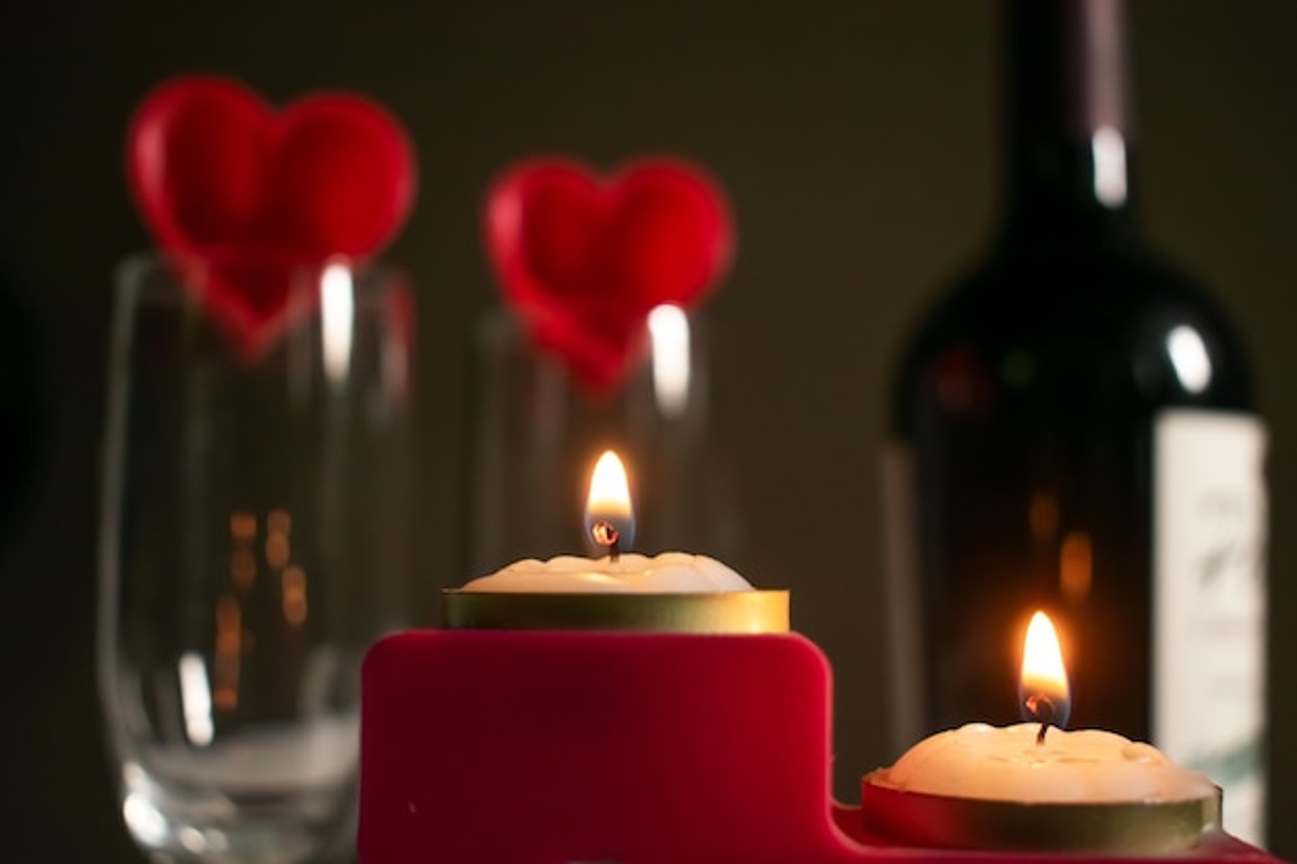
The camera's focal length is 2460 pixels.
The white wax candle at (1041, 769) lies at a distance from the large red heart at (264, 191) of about 252 millimetres.
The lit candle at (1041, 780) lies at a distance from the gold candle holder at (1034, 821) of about 5 millimetres.
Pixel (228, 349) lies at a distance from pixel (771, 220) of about 201 millimetres.
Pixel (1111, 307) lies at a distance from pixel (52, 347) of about 257 millimetres.
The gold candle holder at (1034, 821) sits 269 millimetres from the camera.
